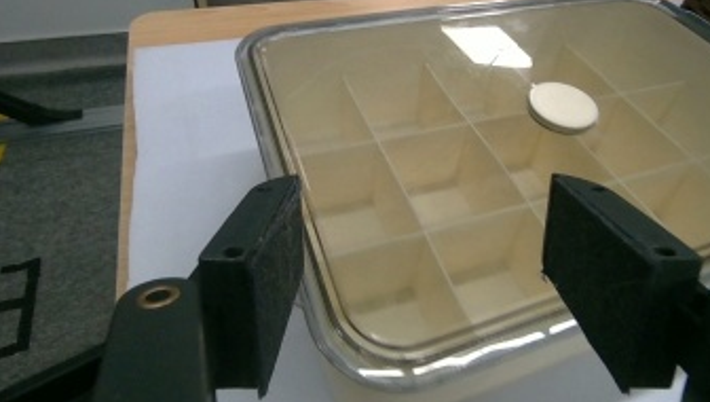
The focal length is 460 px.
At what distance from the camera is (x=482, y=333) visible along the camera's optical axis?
147 millimetres

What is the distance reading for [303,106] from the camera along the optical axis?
28.5 cm

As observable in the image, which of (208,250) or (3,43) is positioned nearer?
(208,250)

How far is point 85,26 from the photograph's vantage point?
128.0 centimetres

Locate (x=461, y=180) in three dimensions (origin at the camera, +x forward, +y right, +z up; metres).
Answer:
(0.282, 0.066, 0.013)

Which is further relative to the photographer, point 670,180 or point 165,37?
point 165,37

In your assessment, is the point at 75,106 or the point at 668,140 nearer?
the point at 668,140

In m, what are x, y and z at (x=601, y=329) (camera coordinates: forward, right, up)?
(0.080, 0.044, -0.023)

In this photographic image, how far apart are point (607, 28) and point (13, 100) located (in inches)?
50.64

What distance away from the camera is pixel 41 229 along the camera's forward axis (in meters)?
1.006

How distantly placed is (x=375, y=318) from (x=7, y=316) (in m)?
0.938

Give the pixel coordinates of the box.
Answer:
(520,172)

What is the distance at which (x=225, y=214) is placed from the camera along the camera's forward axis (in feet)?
0.889

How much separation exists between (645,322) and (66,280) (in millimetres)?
1068

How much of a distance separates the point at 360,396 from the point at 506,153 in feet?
0.595

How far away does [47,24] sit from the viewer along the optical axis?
1.243m

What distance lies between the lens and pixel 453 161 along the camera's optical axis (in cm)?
27.7

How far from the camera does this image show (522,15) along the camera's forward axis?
0.298 meters
